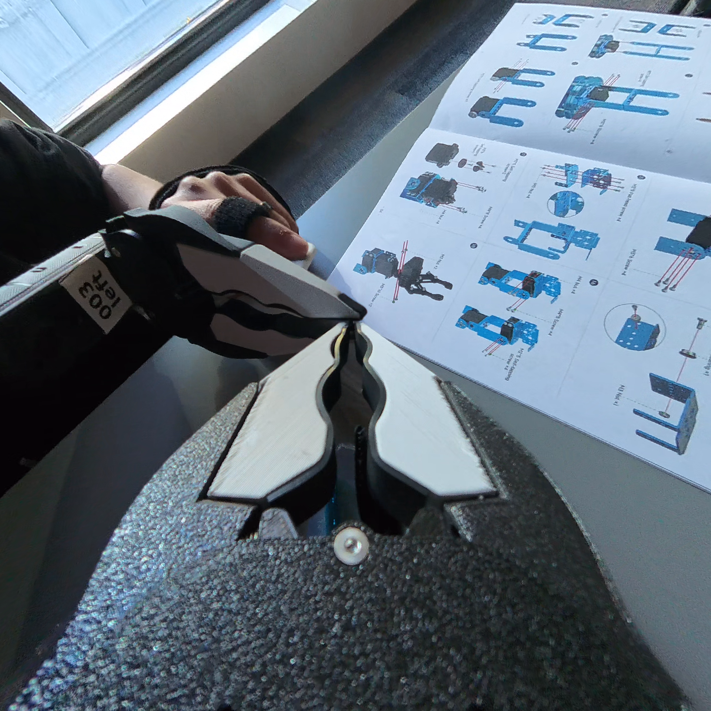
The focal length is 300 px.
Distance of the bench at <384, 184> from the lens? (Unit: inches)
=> I'd estimate 10.8 inches.
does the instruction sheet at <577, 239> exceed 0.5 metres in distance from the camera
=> nope
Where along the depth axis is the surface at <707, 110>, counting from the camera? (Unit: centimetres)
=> Somewhere near 22.4 centimetres.
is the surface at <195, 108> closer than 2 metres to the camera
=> yep
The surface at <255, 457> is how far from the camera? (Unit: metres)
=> 0.071 metres or so.
